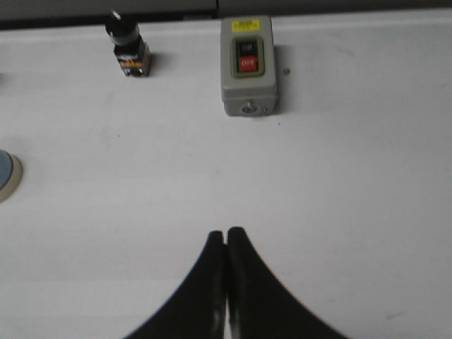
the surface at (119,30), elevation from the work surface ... 2.7 inches
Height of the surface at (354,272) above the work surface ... 0.0 inches
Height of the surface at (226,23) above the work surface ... 2.0 inches
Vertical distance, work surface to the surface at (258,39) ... 2.1 inches
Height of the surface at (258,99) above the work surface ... 1.2 inches
